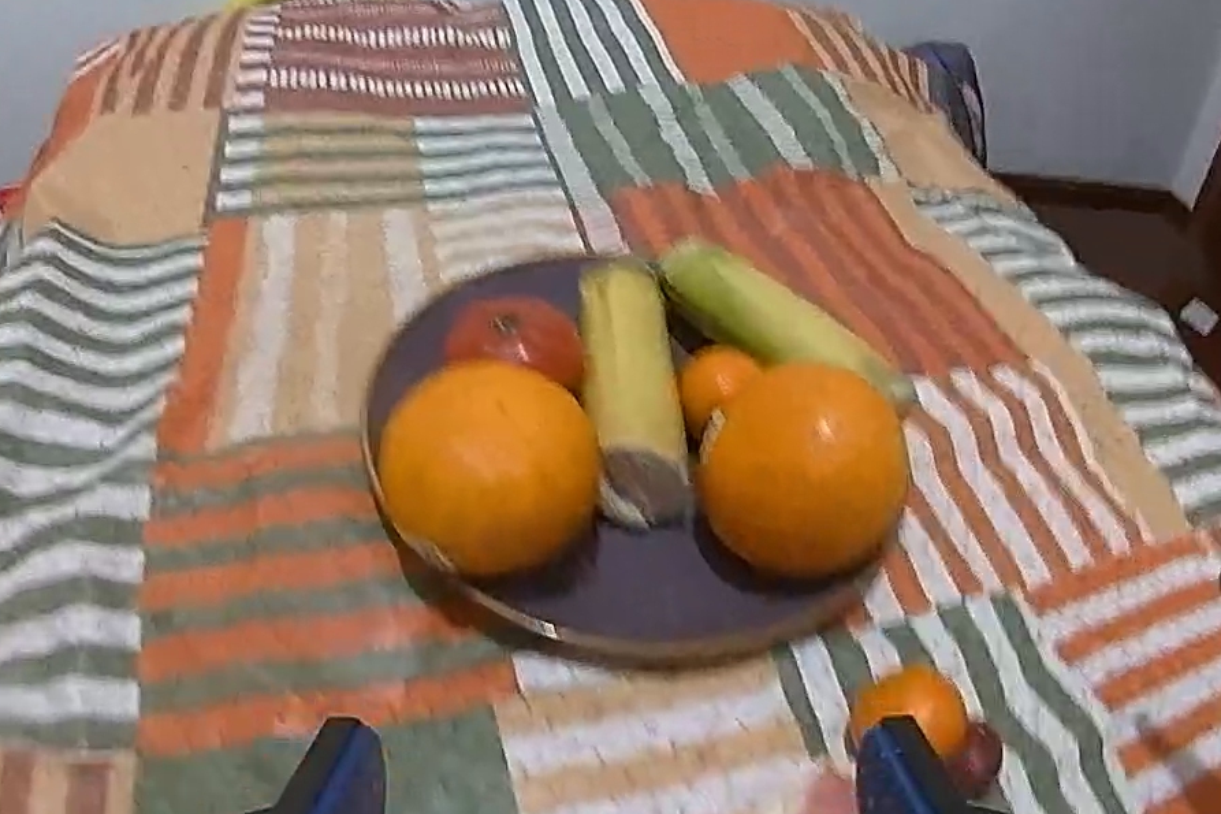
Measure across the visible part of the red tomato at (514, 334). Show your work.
Real size ≈ 4.4 cm
Edge pixels: (455, 320), (582, 351)
Size in pixels = √((582 − 455)² + (351 − 320)²) = 131 px
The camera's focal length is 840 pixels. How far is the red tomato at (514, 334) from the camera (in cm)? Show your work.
Distance from the camera = focal length × real size / size in pixels = 840 × 4.4 / 131 = 28.2 cm
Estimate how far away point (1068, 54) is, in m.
1.470
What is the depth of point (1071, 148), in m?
1.679
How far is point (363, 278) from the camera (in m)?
0.381
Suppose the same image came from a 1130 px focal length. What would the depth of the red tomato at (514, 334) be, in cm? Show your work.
Distance from the camera = focal length × real size / size in pixels = 1130 × 4.4 / 131 = 38.0 cm
